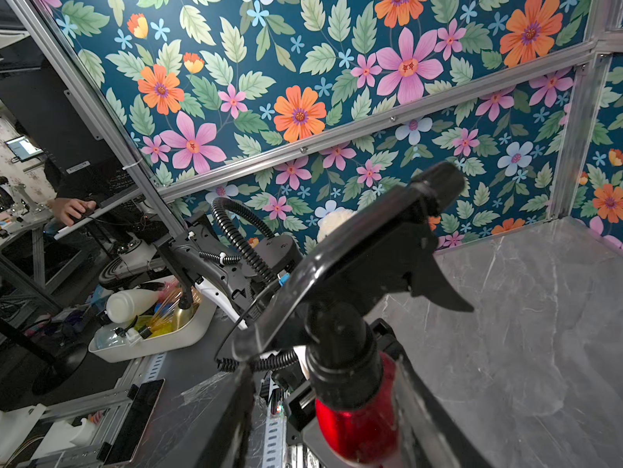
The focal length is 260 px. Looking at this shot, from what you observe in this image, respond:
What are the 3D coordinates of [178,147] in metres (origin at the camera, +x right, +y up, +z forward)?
(-0.305, 0.188, 0.606)

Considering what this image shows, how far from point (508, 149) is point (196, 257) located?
0.751 metres

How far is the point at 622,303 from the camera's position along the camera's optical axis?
1.665ft

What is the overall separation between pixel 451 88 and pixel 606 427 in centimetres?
60.7

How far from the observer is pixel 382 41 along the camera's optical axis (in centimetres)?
51.7

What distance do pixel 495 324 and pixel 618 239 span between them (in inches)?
14.39

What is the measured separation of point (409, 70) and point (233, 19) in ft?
1.189

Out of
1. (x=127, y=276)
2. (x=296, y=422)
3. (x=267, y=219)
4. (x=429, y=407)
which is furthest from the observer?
(x=127, y=276)

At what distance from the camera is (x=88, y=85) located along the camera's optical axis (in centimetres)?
53.0

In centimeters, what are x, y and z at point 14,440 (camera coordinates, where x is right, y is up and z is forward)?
(-73.8, -47.7, 67.8)

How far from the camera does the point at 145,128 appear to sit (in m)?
0.583

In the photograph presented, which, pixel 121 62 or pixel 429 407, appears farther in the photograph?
pixel 121 62

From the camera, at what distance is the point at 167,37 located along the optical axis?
501mm

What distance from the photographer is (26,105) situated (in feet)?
1.929

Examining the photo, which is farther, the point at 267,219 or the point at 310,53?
the point at 267,219

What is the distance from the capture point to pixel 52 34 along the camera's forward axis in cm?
48.3

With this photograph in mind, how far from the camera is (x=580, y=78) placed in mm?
554

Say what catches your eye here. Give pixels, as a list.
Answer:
- red shoulder [354, 430]
- black trigger spray nozzle [386, 243]
